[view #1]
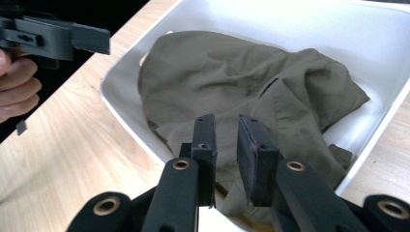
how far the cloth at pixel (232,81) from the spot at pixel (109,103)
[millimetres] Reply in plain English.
Around 137 mm, point to point.
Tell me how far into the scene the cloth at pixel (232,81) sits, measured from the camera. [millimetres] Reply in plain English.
214 mm, roughly.
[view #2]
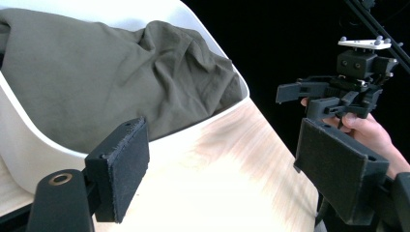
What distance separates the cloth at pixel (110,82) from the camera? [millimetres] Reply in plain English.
Roughly 177 mm from the viewpoint.
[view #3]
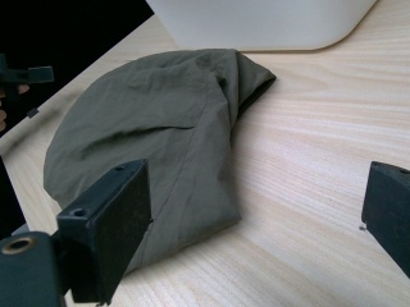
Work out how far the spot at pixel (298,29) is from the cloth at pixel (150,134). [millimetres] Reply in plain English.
Around 154 mm, point to point.
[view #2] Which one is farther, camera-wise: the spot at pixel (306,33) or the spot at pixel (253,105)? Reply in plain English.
The spot at pixel (306,33), it's more distant.
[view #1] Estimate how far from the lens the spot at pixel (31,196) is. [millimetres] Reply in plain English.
Roughly 348 mm from the viewpoint.
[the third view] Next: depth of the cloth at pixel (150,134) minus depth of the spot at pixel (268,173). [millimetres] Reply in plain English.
The cloth at pixel (150,134) sits 38 mm further back.
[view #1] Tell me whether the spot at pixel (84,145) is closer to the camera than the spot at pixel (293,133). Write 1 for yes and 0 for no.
0
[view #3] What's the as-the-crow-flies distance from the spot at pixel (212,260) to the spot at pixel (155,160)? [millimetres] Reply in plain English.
My estimate is 81 mm.
